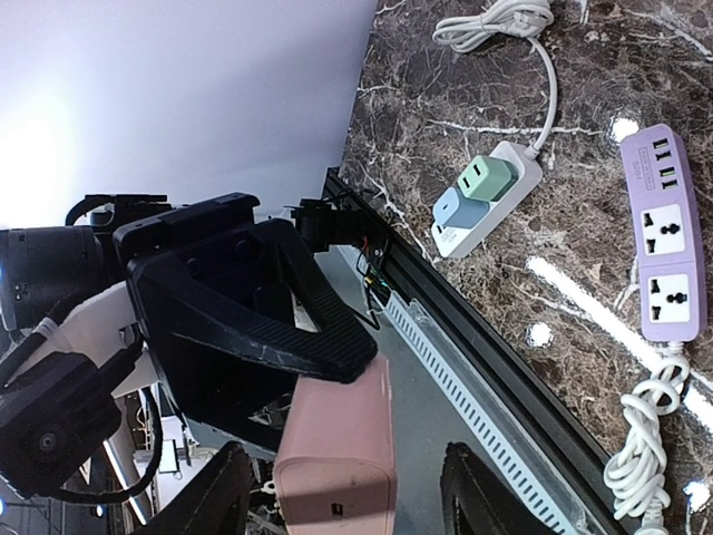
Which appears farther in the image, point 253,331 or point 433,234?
point 433,234

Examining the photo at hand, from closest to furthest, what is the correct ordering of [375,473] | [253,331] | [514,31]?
[375,473] < [253,331] < [514,31]

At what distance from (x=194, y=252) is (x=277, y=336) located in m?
0.050

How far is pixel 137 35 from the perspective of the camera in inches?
21.34

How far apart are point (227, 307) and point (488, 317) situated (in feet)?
1.218

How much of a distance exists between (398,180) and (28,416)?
567 mm

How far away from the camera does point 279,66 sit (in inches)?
26.66

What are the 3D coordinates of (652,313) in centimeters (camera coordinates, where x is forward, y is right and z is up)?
(21.8, 22.6, -3.3)

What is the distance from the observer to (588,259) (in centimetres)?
29.9

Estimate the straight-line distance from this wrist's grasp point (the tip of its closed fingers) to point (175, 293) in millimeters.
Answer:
71

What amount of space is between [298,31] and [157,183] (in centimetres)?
42.0

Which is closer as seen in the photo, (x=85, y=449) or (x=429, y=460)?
(x=85, y=449)

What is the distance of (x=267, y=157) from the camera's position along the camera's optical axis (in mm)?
778

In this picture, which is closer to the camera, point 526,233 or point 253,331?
point 253,331

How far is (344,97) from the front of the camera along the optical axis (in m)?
0.761

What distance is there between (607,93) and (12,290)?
0.450m

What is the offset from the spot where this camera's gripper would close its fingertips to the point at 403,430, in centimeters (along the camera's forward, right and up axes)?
(47.6, 9.2, -20.7)

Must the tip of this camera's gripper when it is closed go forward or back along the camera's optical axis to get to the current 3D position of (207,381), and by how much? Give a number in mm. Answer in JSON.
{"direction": "forward", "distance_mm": 56}

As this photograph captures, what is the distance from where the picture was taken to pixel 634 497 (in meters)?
0.198

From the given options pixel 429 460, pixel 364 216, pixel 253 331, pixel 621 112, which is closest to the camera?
pixel 253 331

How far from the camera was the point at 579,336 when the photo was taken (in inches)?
12.09

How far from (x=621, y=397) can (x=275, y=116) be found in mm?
741

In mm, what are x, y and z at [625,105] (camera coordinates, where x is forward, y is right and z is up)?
(248, 241, 141)

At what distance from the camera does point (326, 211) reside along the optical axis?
2.082ft

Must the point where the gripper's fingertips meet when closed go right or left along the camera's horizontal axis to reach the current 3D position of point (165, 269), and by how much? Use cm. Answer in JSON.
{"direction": "left", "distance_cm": 6.0}

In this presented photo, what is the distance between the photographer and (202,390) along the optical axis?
148 millimetres

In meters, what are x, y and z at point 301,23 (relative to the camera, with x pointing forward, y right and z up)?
(0.643, -0.088, 0.480)
